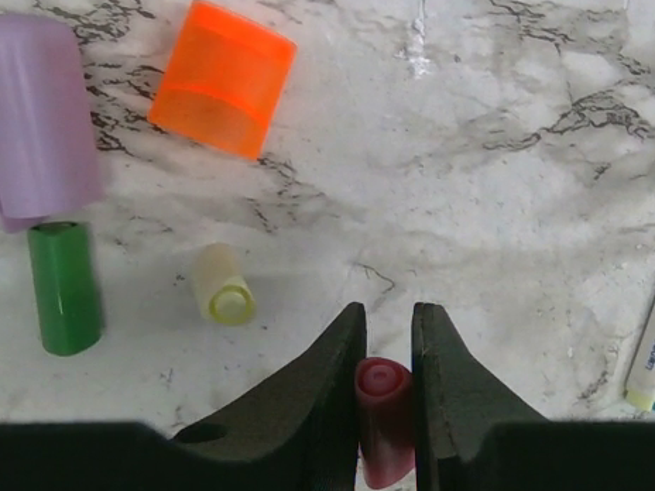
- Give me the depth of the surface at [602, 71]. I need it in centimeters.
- Roughly 19.0 centimeters from the viewpoint.
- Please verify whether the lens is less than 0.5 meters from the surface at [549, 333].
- Yep
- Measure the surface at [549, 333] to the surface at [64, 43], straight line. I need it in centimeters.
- My estimate is 17.0 centimeters.
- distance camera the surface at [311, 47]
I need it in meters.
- 0.163 meters, roughly.
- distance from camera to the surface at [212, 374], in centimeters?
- Maybe 17.9 centimeters.
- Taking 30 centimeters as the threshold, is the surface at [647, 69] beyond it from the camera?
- Nope
